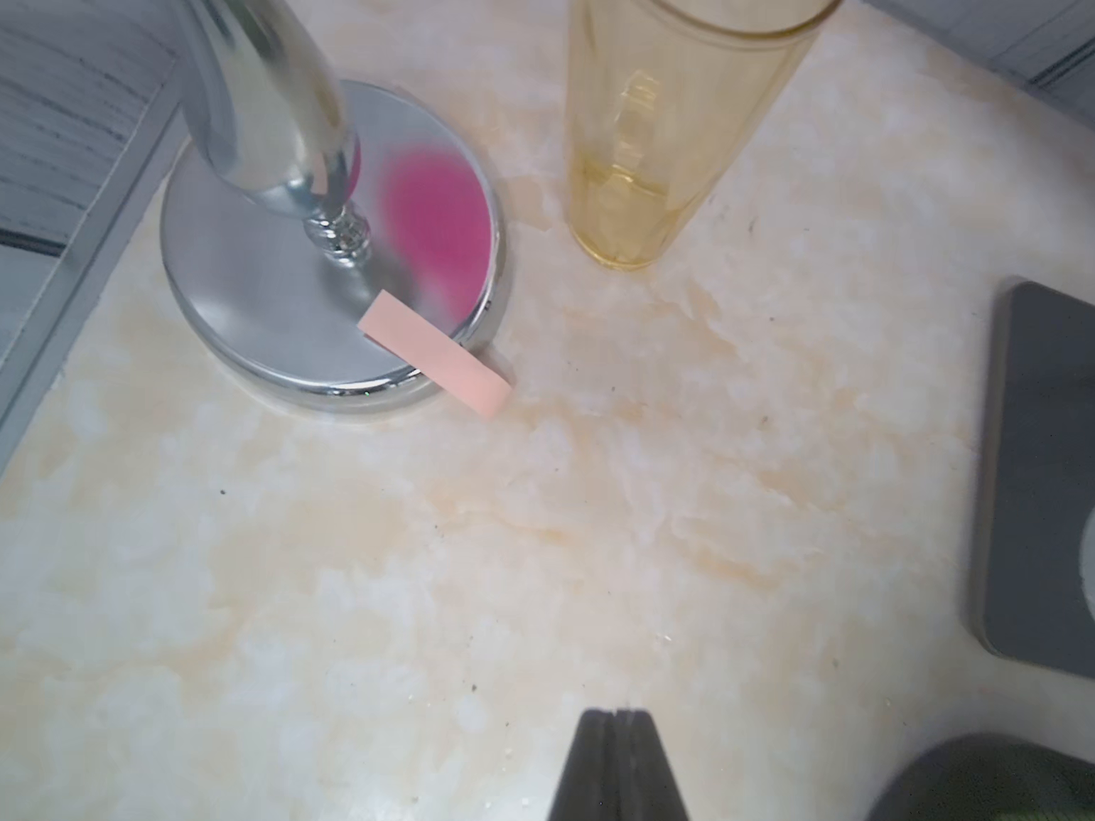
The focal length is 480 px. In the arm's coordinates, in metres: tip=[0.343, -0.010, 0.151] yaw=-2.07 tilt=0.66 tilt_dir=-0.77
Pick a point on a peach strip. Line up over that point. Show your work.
Peach strip: pixel (435, 353)
Spot straight below the gripper: (538, 605)
Gap right in the image ~ -0.050 m
Gap up in the image ~ 0.106 m
Image right, in the arm's axes = (cos(yaw), sin(yaw)) = (cos(-2.07), sin(-2.07)) = (-0.479, -0.878)
Image up, in the arm's axes = (-sin(yaw), cos(yaw)) = (0.878, -0.479)
Move = gap right * image right + gap up * image up = -0.050 * (-0.479, -0.878) + 0.106 * (0.878, -0.479) = (0.117, -0.007) m
New position = tip + move = (0.343, -0.010) + (0.117, -0.007) = (0.460, -0.017) m
Length of the move = sqrt(0.117**2 + (-0.007)**2) = 0.117 m
Lined up before the move (within 0.02 m)? 0.117 >= 0.02, so no
